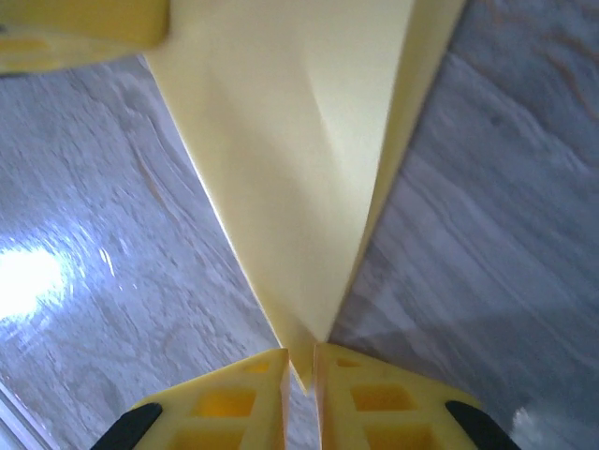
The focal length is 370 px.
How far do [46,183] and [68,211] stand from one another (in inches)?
0.55

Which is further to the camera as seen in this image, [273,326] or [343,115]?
[273,326]

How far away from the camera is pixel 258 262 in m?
0.093

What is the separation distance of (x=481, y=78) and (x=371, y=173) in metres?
0.025

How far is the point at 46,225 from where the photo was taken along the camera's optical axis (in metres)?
0.137

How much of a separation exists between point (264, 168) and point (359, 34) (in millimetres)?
34

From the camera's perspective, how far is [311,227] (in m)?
0.082

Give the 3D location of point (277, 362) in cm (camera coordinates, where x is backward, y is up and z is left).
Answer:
(-8.0, -3.0, 0.5)

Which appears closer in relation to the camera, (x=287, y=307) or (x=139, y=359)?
(x=287, y=307)

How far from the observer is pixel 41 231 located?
0.140 meters

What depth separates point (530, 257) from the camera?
2.55 inches

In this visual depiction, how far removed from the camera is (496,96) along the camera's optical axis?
0.060m

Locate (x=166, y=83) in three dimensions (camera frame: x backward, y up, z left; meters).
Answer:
(-0.091, 0.035, 0.034)

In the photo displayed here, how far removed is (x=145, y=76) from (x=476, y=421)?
0.104m

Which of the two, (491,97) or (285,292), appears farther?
(285,292)

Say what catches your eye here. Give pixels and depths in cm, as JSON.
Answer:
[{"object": "paper", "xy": [299, 141], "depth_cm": 7.8}]

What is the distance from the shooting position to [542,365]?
6.9 cm

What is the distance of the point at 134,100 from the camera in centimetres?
9.8
